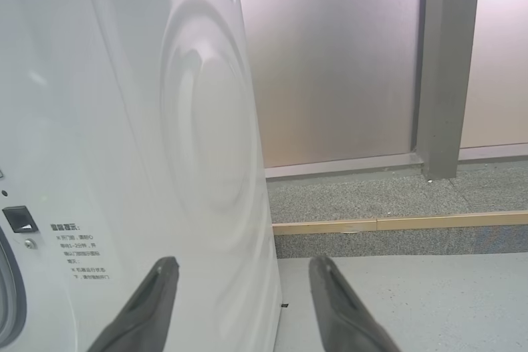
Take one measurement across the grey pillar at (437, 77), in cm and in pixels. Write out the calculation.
Physical span ≈ 12.8 cm
Edges: (419, 77), (468, 79)
Apparent span = √((468 − 419)² + (79 − 77)²) = 49 px
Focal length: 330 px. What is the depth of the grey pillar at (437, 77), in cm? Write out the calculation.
Distance = focal length × physical span / apparent span = 330 × 12.8 / 49 = 86.2 cm
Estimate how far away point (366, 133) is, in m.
1.088
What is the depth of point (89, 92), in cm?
19.5
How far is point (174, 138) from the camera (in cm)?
29.3
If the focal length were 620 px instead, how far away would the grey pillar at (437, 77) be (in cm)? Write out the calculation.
Distance = focal length × physical span / apparent span = 620 × 12.8 / 49 = 162.0 cm
